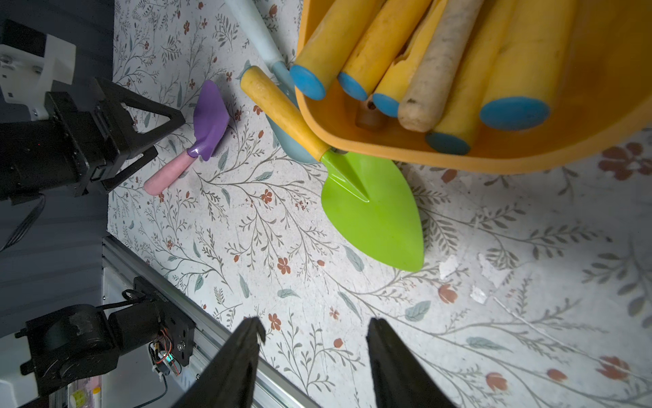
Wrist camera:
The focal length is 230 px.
- teleop check: sideways distance from claw to the green shovel @ (367, 200) (cm)? A rough figure will do. Return JSON. Count right as positive.
- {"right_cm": 4}
- How deep is the green shovel @ (367, 200) relative to the fingertips, in the gripper's pointing direction (cm)? A rough figure will do. Return JSON.
- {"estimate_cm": 11}
